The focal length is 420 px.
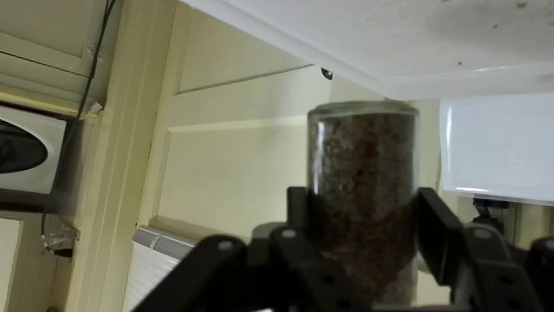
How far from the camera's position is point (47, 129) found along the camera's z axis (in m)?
1.354

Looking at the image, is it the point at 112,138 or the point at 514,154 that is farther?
the point at 112,138

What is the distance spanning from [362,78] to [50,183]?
1357 mm

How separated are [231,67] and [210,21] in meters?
0.214

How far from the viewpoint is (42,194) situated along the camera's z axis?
140.7cm

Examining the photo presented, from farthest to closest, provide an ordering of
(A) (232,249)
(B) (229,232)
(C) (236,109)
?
(C) (236,109) > (B) (229,232) > (A) (232,249)

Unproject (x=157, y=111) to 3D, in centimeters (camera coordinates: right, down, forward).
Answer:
(-36.6, -13.6, 128.7)

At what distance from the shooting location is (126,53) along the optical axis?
49.47 inches

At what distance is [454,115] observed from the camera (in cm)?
32.9

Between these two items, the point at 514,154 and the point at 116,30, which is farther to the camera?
the point at 116,30

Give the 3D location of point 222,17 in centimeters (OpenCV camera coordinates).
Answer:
(-2.7, -6.9, 21.0)

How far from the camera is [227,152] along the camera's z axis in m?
0.948

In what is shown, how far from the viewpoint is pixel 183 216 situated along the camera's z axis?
1.059 m

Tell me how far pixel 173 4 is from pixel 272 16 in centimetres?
123.8

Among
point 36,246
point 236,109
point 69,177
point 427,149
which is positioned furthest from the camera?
point 69,177

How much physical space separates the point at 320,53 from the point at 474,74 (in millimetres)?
87

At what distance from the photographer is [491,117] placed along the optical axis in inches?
12.11

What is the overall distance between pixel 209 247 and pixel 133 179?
1.201 meters

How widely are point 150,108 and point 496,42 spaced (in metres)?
1.196

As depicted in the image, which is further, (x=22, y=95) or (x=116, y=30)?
(x=116, y=30)

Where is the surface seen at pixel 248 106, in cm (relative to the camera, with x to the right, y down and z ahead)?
(-6.2, -10.7, 90.7)

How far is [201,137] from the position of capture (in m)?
1.051

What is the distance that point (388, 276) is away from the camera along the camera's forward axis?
143 millimetres
